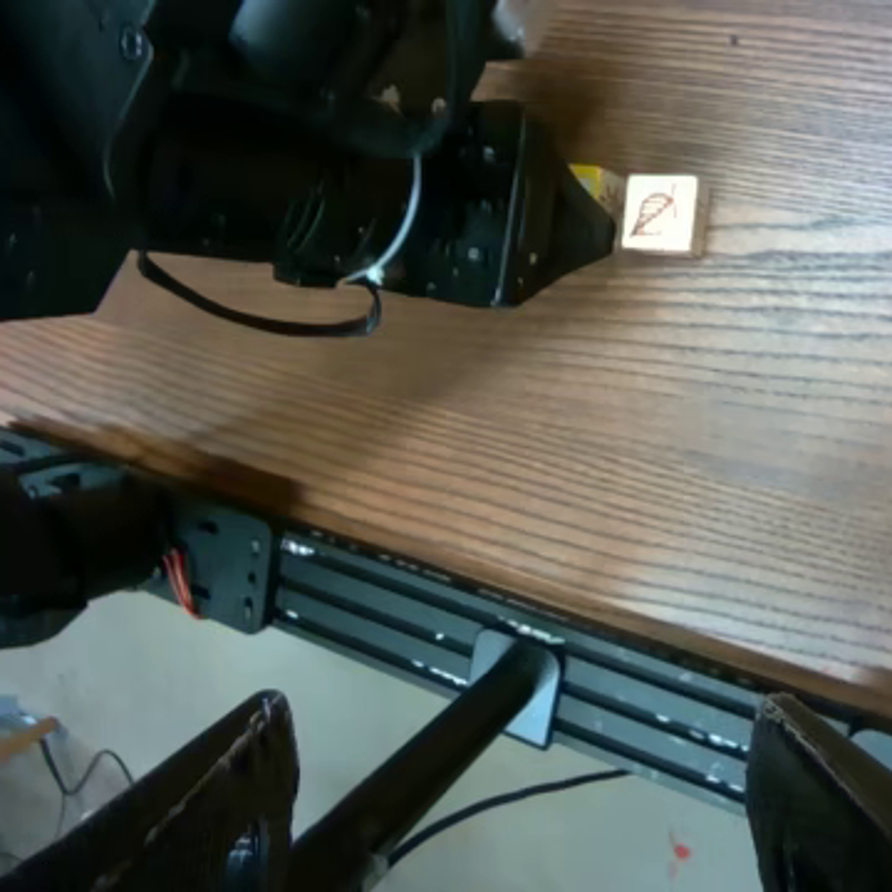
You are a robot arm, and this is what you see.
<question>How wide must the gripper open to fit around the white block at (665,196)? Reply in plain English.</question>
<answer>The real-world width of the white block at (665,196) is close to 0.033 m.</answer>
